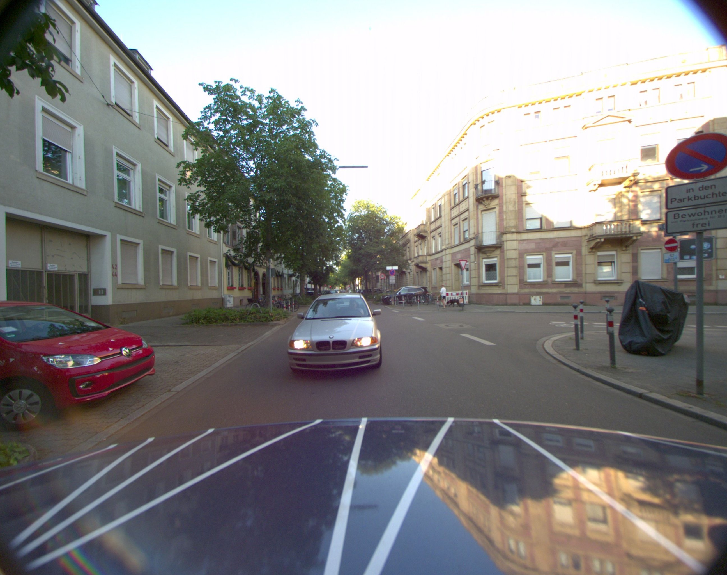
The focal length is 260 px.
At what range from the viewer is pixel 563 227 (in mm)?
17065

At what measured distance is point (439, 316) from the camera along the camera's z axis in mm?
14392

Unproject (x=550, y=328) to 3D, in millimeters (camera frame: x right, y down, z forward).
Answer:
(7063, 1457, 9689)

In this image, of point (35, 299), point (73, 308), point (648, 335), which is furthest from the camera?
point (73, 308)

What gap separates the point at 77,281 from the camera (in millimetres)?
9818

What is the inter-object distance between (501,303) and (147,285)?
68.7ft

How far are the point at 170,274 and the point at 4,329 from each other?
463 inches

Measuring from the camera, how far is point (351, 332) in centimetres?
483

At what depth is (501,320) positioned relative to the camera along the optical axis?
1176cm

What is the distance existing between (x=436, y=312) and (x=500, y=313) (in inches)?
150

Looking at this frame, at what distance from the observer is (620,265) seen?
16.0m

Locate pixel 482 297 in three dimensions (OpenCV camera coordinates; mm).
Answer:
(8669, 547, 18836)

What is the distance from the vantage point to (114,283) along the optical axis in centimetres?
1062

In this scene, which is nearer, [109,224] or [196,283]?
[109,224]

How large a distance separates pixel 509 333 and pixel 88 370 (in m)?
10.1

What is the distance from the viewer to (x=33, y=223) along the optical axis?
25.7ft

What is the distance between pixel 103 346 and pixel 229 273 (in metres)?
20.2

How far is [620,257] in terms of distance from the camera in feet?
52.3

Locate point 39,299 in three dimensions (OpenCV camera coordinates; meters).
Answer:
(-12.83, 0.36, 10.05)

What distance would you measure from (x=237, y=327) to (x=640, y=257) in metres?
23.3

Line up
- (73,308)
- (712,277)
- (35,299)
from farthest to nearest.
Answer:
1. (712,277)
2. (73,308)
3. (35,299)

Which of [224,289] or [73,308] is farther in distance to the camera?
[224,289]
